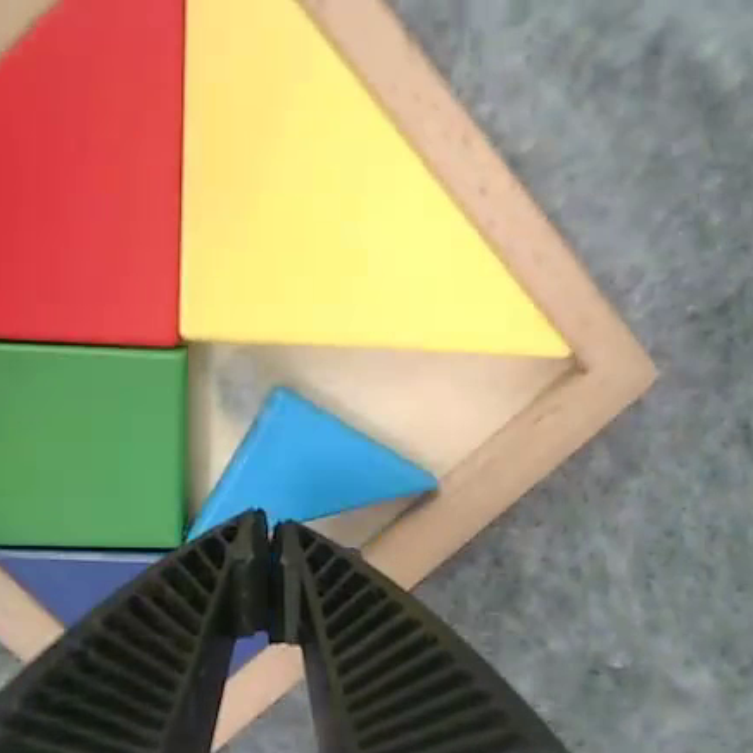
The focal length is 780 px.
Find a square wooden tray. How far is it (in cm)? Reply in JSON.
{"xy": [556, 404], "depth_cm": 14.4}
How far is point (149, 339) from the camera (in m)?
0.133
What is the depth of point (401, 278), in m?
0.136
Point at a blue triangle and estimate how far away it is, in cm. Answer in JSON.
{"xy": [303, 467], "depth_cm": 14.3}
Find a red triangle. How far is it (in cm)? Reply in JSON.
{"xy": [26, 223], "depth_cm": 12.8}
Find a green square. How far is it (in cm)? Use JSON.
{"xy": [76, 423], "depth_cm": 13.5}
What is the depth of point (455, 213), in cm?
13.4
